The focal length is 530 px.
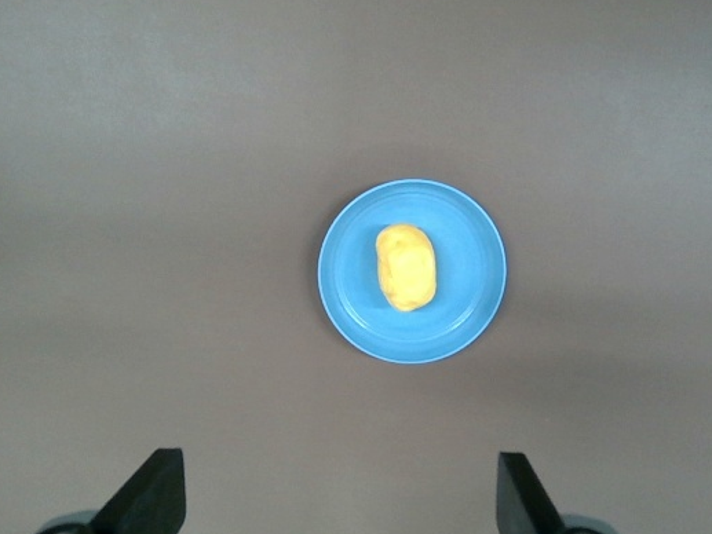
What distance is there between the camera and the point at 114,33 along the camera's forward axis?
1.765 feet

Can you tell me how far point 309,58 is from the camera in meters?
0.54

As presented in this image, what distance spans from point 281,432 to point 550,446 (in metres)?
0.31

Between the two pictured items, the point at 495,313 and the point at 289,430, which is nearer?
the point at 495,313

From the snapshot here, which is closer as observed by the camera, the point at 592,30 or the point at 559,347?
the point at 592,30

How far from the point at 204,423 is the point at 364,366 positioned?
0.20 meters

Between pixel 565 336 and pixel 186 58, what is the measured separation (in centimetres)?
49.9

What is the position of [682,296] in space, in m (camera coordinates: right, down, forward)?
(0.367, 0.033, 0.578)

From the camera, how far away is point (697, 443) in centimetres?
60.8

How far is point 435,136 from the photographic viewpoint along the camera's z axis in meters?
0.55

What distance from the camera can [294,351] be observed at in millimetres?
597

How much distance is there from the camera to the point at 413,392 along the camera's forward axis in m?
0.60

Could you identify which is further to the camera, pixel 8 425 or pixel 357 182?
pixel 8 425

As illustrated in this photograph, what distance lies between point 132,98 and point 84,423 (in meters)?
0.36

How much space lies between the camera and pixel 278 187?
1.851 ft

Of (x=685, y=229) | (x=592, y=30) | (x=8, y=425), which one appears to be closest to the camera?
(x=592, y=30)

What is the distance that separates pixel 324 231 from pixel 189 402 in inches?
9.80

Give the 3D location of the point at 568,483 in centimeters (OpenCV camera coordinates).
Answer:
(25.4, 25.9, 62.0)

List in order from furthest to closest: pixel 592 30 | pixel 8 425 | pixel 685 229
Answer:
pixel 8 425 > pixel 685 229 > pixel 592 30

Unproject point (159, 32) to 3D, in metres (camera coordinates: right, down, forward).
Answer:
(-0.195, -0.233, 0.537)

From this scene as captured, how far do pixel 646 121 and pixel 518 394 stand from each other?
12.89 inches

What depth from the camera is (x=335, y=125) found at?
552mm

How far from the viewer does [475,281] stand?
57.1cm
